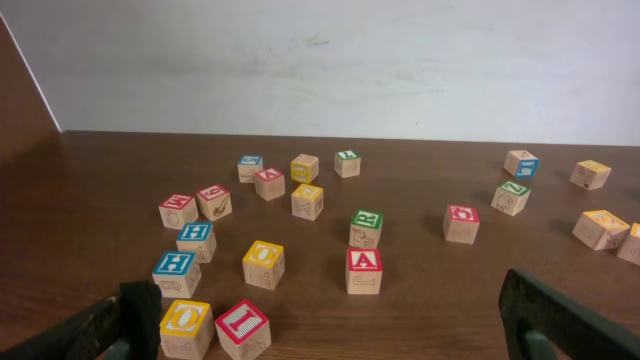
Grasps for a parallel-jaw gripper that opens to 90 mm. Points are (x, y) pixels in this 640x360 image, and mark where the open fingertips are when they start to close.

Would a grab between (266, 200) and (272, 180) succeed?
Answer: Yes

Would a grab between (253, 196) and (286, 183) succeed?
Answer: Yes

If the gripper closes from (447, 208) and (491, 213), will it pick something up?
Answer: No

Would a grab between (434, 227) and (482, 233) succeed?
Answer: Yes

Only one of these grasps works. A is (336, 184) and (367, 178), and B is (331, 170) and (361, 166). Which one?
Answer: B

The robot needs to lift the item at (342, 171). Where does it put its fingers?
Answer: [[325, 167], [368, 169]]

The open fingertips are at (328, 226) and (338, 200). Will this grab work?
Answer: No

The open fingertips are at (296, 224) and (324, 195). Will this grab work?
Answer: Yes

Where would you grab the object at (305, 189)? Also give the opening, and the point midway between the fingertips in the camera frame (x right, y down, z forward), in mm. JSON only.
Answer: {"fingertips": [[277, 212], [338, 205]], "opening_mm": 78, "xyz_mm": [-15, 35, 408]}

